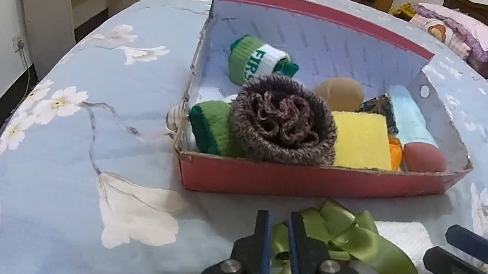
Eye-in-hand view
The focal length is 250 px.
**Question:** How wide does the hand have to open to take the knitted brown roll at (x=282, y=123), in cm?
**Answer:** approximately 5.7cm

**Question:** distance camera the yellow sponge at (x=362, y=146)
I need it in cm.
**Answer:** approximately 18.0cm

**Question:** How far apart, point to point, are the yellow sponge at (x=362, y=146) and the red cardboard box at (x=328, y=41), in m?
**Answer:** approximately 0.143m

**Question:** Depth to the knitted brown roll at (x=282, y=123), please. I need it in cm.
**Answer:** approximately 12.6cm

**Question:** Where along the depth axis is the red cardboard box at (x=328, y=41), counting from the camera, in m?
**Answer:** approximately 0.253m

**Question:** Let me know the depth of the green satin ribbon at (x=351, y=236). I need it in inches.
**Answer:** approximately 5.5in

